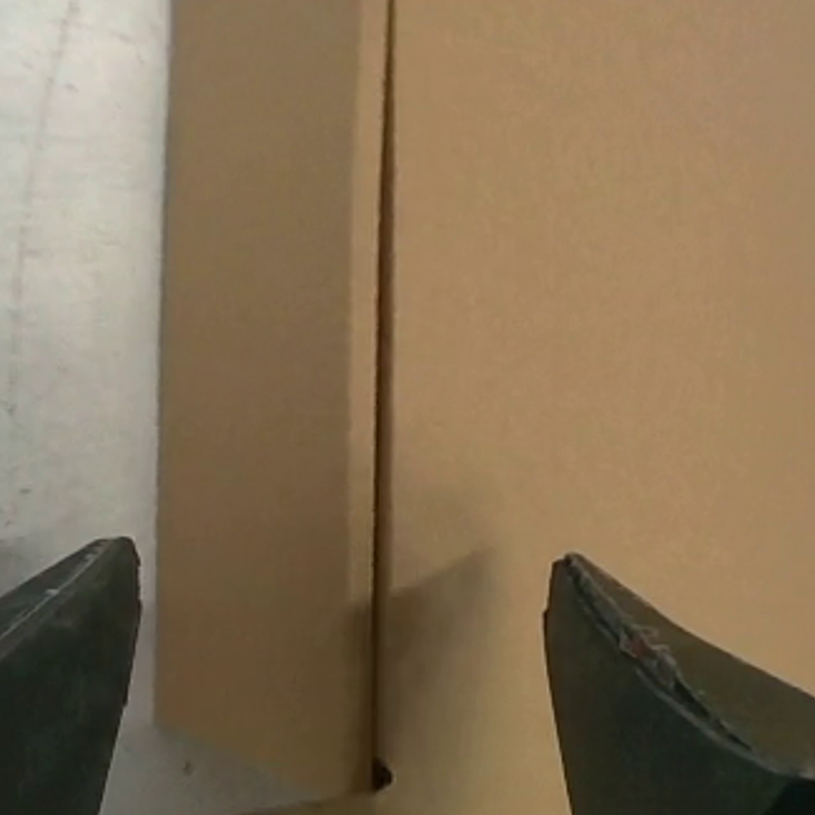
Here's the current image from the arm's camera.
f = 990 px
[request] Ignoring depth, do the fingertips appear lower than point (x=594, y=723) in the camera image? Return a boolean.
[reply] False.
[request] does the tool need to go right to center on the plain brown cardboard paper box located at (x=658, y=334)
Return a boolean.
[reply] True
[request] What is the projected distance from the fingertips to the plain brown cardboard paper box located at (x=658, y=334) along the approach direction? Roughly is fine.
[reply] Approximately 68 millimetres.
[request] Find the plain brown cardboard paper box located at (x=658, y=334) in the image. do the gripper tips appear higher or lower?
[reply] Lower.
